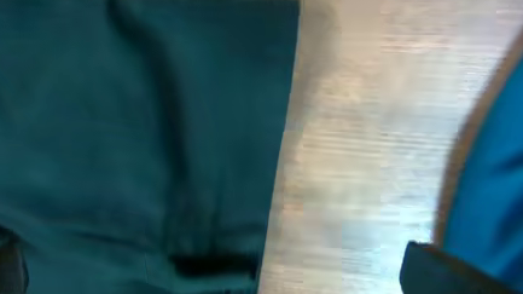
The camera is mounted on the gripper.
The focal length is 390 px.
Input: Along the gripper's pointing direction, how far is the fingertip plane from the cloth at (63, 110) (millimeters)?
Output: It's 87 millimeters.
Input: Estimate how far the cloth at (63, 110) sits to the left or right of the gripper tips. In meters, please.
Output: 0.071 meters left, more or less.
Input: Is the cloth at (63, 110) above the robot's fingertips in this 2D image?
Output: Yes.
